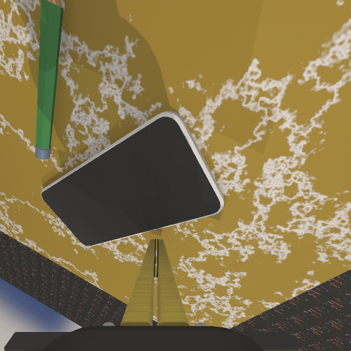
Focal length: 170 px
camera depth of the spot at x=5, y=211 (millimetres) ... 192
camera distance the spot at x=94, y=202 minus the pencil at pixel x=47, y=73 (millimetres) ... 41
distance between the phone at pixel x=137, y=185 and the pencil at pixel x=47, y=73 (millimetres) ... 85
camera depth of the phone at pixel x=137, y=185 (millimetres) ... 118
